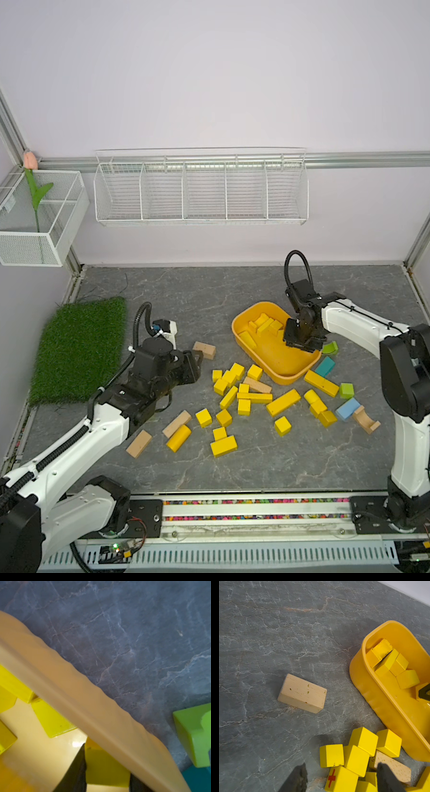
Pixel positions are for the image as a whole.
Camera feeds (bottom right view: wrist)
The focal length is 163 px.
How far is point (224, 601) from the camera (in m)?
0.24
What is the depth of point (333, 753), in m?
0.21
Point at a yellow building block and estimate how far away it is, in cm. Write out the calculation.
Location: (341, 783)
Opposite edges: (327, 778), (355, 786)
Size in the image = sqrt((355 - 327)^2 + (786 - 778)^2) = 29 px
Physical size: about 3.7 cm
Depth = focal length * physical size / size in the image = 163 * 3.7 / 29 = 20.8 cm
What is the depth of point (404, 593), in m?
0.55
